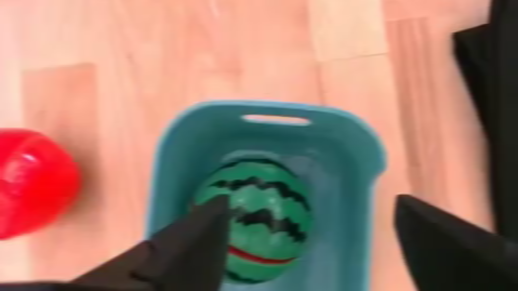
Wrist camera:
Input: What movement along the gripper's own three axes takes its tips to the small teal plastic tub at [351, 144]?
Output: Right by 0.9 inches, up by 0.0 inches, forward by 2.6 inches.
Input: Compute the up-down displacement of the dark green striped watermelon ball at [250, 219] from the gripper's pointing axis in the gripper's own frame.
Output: Down by 1.0 inches.
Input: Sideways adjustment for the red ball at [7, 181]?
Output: Left by 5.6 inches.
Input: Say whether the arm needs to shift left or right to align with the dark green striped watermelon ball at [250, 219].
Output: Left.
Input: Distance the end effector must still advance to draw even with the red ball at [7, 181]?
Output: About 2.1 inches.
